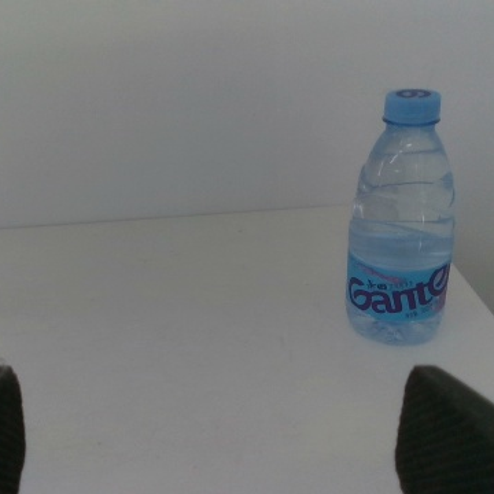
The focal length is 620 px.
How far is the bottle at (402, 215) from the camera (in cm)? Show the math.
Real span ≈ 15.9 cm
Endpoints: (396, 344), (408, 90)
Apparent span = sqrt((408 - 396)^2 + (344 - 90)^2) = 254 px
Depth = focal length * real span / apparent span = 620 * 15.9 / 254 = 38.8 cm
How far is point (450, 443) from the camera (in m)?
0.098
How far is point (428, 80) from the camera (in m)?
0.560
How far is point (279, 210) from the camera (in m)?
0.619
